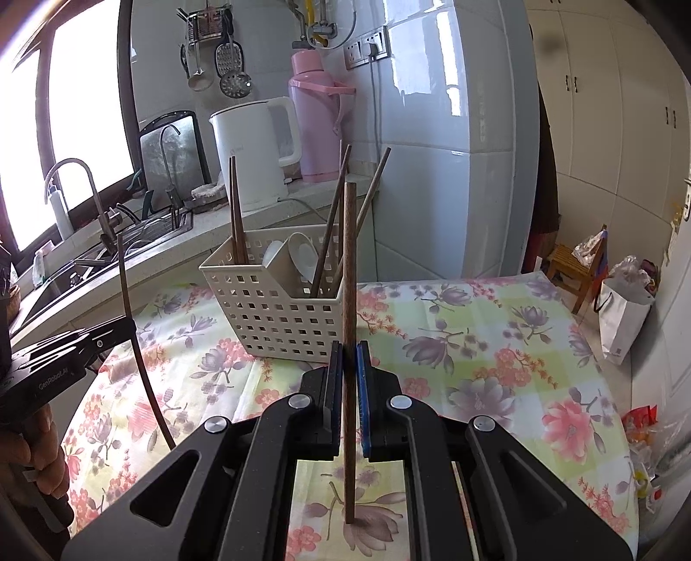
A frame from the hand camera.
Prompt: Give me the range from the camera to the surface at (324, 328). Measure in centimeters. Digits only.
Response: 27.3

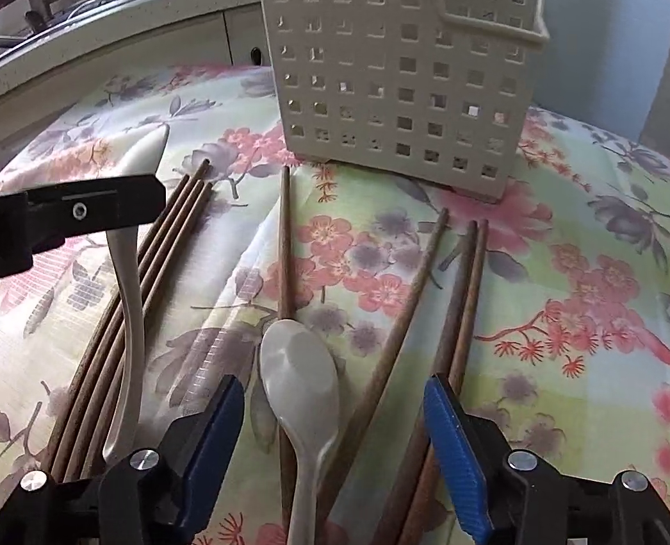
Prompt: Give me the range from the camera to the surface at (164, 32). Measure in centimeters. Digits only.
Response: 40.2

